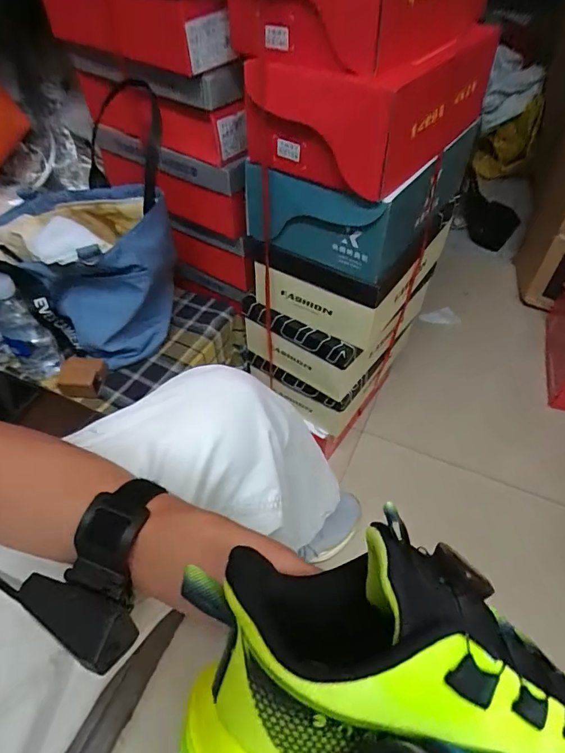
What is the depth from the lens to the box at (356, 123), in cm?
55.6
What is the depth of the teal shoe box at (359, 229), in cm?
66.0
